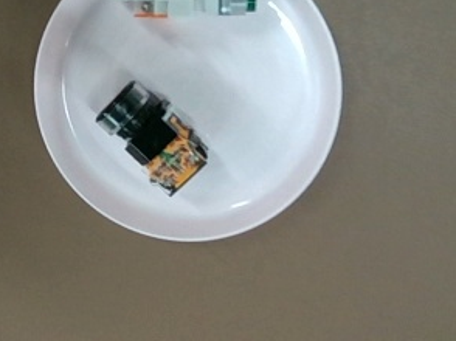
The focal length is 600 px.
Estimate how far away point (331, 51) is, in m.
0.341
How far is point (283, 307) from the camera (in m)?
0.412
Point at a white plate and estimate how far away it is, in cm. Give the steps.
Location: (252, 81)
Edge pixels: (34, 88), (340, 88)
Size in the image = 340 - 34 = 306 px
Physical size ≈ 18.4 cm
Distance = focal length · physical size / size in the image = 600 · 18.4 / 306 = 36.1 cm
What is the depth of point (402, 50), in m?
0.353
